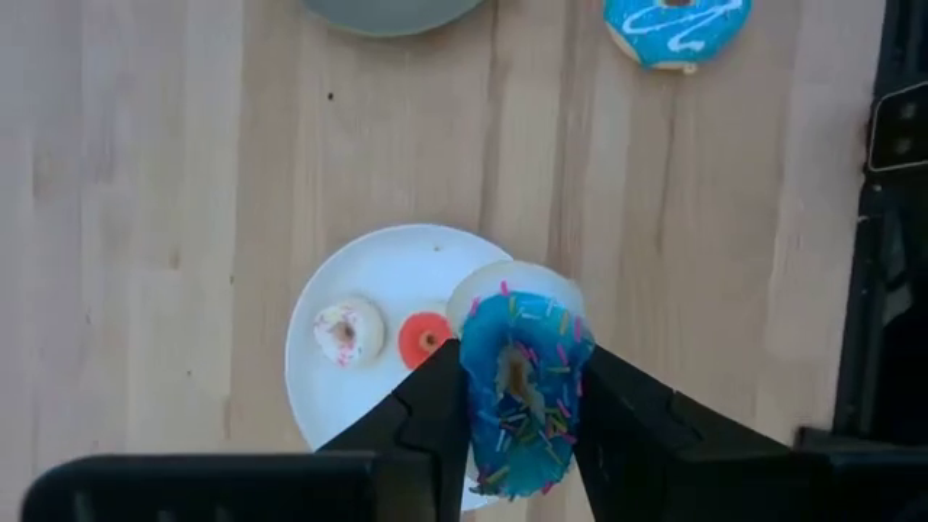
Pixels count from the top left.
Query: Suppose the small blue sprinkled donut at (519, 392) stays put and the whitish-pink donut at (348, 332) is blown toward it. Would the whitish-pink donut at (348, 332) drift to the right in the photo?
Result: yes
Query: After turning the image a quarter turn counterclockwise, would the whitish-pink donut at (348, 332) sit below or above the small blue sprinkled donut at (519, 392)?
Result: below
